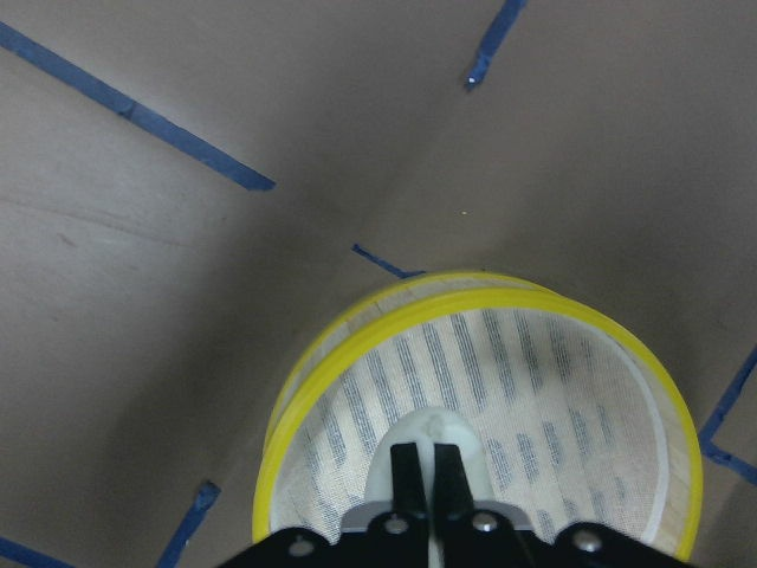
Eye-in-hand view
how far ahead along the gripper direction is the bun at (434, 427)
about 0.009 meters
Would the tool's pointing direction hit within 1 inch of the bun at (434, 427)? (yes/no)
yes
